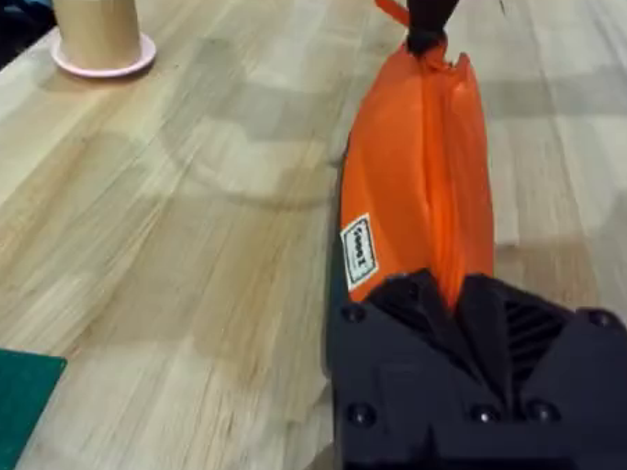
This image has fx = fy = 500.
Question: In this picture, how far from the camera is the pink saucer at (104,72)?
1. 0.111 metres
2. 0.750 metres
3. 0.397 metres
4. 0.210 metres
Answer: 3.

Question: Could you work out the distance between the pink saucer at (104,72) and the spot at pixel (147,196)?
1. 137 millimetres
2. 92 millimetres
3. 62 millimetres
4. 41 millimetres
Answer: 1.

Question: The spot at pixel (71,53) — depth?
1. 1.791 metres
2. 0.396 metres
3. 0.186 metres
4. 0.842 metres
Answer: 2.

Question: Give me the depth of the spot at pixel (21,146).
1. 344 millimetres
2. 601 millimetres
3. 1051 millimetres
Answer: 1.

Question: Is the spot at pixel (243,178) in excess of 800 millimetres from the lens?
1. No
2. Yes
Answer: 1.

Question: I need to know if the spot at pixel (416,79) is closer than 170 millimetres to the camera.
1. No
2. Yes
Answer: 1.

